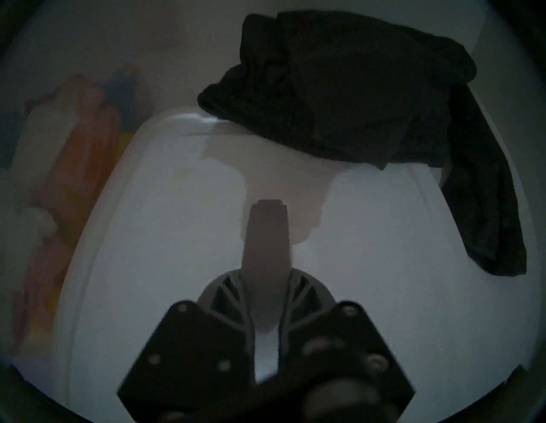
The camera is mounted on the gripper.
true distance point [179, 88] to point [325, 334]: 349 mm
measured depth of point [179, 88]: 287 mm
lens-to-point [112, 100] distance: 188 mm
